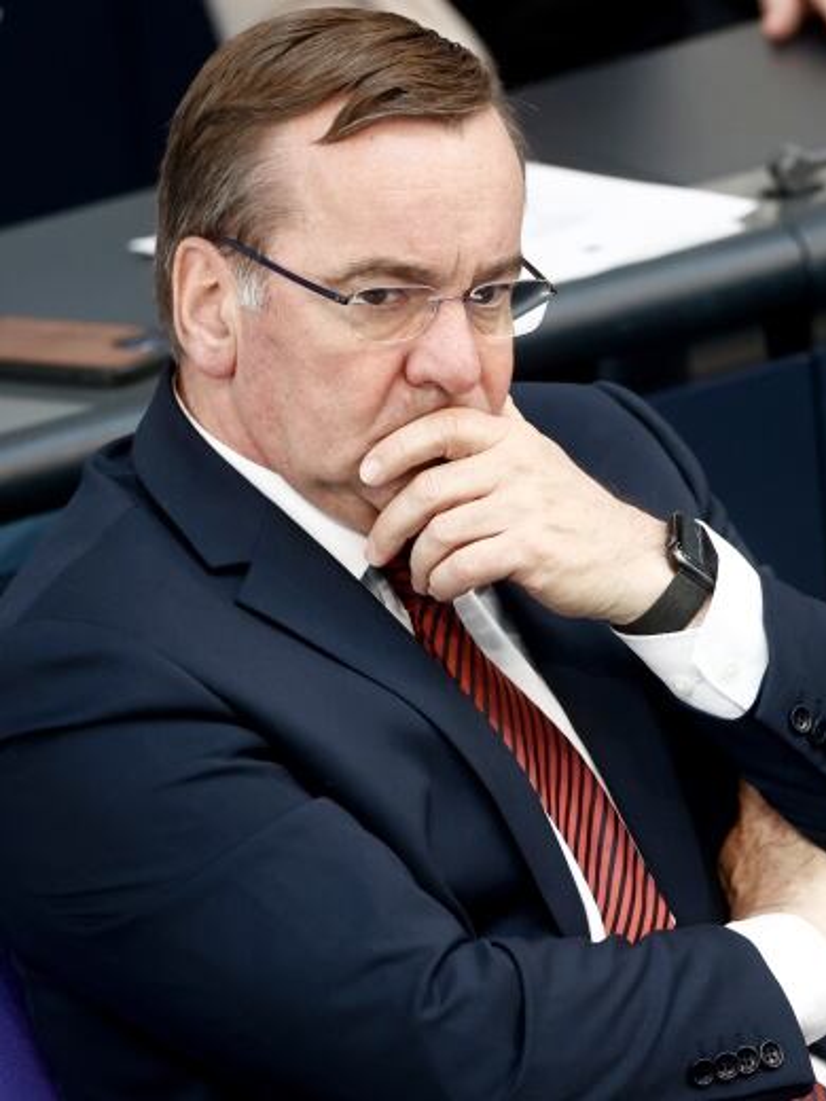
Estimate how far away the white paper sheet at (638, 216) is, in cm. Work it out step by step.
Edge pixels: (525, 173), (755, 210)
Real size: about 13.8 cm
Apparent size = sqrt((755 - 525)^2 + (210 - 173)^2) = 233 px
Focal length: about 12980 px
Depth = focal length * real size / apparent size = 12980 * 13.8 / 233 = 768.8 cm
